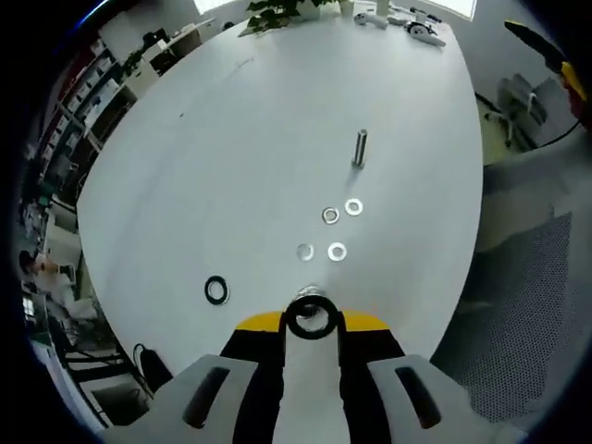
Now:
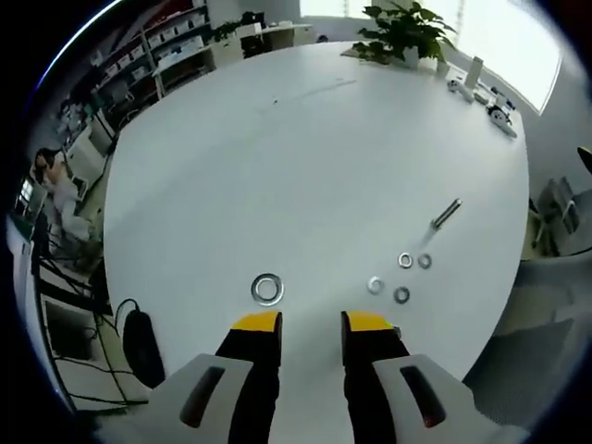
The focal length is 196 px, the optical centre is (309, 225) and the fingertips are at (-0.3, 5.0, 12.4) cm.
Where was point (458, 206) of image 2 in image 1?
[365, 138]
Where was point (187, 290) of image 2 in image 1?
[168, 316]
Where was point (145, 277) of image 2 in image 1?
[140, 319]
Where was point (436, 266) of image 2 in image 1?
[367, 210]
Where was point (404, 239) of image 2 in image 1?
[326, 190]
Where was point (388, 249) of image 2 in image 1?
[309, 210]
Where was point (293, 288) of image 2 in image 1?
[235, 282]
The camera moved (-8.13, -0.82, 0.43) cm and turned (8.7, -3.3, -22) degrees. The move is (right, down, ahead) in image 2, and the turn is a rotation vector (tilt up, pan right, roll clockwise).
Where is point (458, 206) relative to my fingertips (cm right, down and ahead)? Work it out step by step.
In image 1: (365, 138)
Lens distortion: too large to triangulate
Depth ≈ 17.9 cm
Right of the camera ≈ 17.3 cm
Down from the camera ≈ -2.2 cm
Offset = (right, down, depth) − fingertips = (17.3, -2.2, 17.9) − (-0.3, 5.0, 12.4) = (17.6, -7.2, 5.5) cm
Between the fingers? no
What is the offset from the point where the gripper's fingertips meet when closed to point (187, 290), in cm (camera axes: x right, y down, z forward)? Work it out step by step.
In image 1: (168, 316)
Lens distortion: too large to triangulate
Depth ≈ 19.8 cm
Right of the camera ≈ -15.1 cm
Down from the camera ≈ 8.1 cm
Offset = (right, down, depth) − fingertips = (-15.1, 8.1, 19.8) − (-0.3, 5.0, 12.4) = (-14.8, 3.1, 7.4) cm
Between the fingers? no
